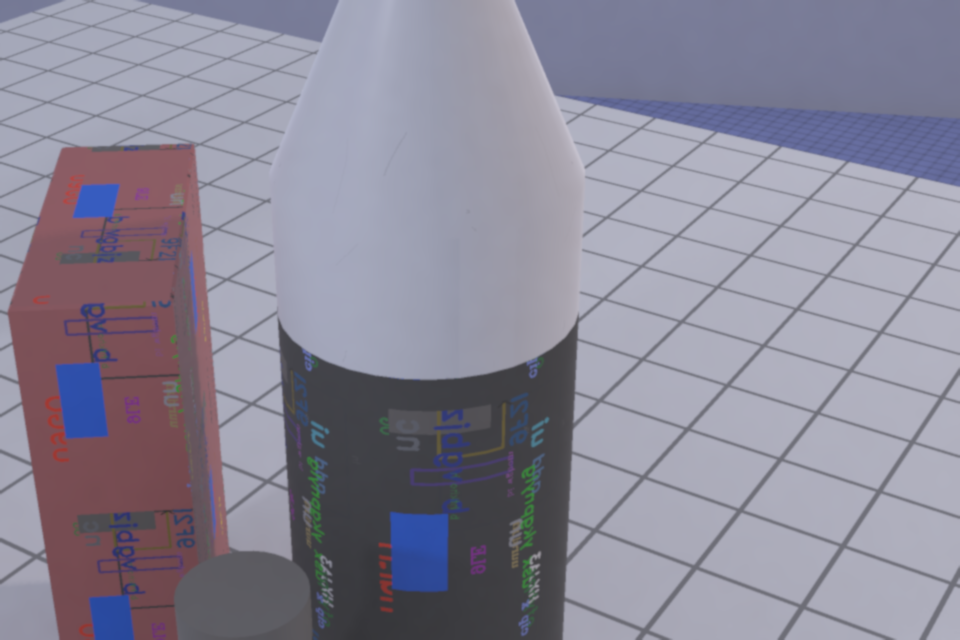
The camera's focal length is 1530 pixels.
more distant: the spot at 226,466 or the box at 120,388 ... The spot at 226,466
depth at the spot at 695,440 ... 60 cm
camera depth of the spot at 272,196 ... 36 cm
